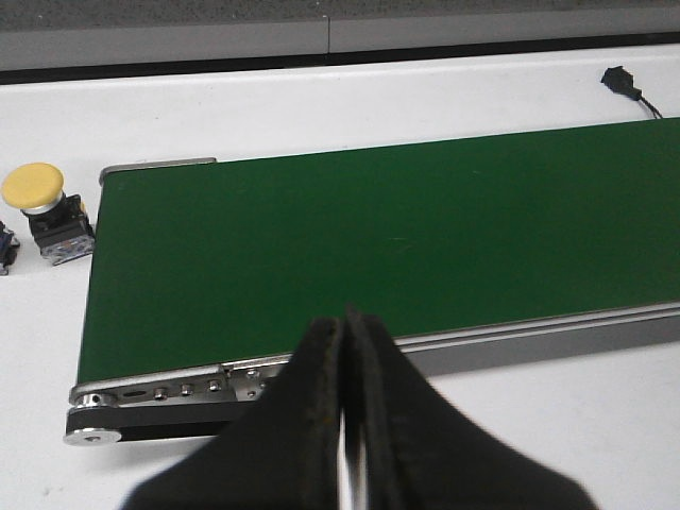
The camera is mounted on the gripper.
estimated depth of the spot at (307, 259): 0.328 m
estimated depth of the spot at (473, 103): 0.521 m
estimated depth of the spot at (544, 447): 0.335 m
